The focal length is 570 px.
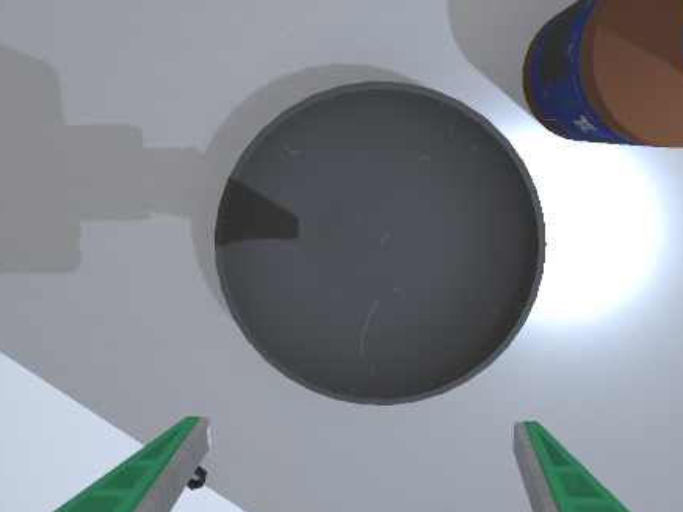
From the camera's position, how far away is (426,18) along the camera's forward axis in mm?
240

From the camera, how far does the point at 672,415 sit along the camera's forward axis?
27.1 centimetres

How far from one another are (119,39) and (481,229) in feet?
0.571

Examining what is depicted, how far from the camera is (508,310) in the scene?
0.240 meters

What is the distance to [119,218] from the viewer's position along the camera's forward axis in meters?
0.268

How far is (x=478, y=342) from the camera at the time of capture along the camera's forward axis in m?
0.246

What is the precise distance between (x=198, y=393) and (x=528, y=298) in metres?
0.163

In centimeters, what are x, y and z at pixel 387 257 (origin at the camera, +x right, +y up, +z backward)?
(2.1, -0.1, -25.9)

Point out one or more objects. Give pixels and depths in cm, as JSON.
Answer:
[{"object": "nut", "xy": [201, 479], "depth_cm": 28.9}, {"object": "bottle", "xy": [679, 55], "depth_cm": 13.8}, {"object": "bowl", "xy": [379, 243], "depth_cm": 25.8}]

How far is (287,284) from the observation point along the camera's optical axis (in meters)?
0.260

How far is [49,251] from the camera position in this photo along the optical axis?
0.274 m

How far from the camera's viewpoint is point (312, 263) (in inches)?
10.33

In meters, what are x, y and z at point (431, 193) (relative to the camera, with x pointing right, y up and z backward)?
(0.040, 0.028, -0.252)
